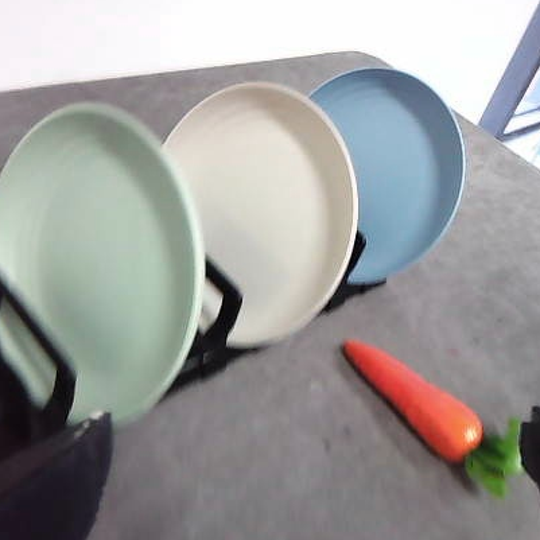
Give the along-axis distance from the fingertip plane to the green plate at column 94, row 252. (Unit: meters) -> The approach-axis offset between the TCP and the green plate at column 94, row 252 is 0.289 m.
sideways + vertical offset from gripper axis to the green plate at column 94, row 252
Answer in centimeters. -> In gripper coordinates, pointing the fingers straight at the green plate at column 94, row 252 calls for a shift of 15.4 cm left and 4.0 cm down.
